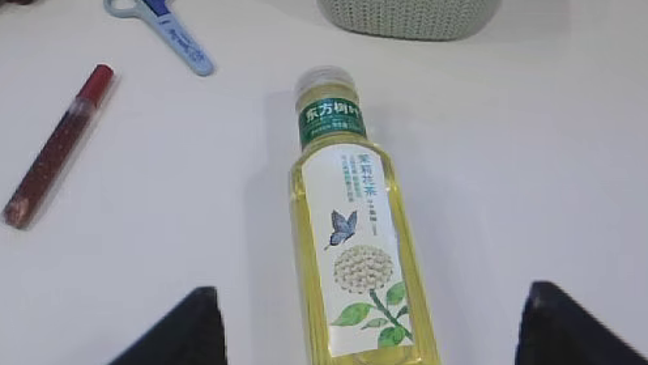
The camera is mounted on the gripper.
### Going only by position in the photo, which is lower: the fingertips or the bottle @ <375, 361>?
the bottle @ <375, 361>

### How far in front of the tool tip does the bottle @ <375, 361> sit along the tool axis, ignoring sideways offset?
12cm

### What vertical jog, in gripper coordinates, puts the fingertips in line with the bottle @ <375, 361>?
12cm down

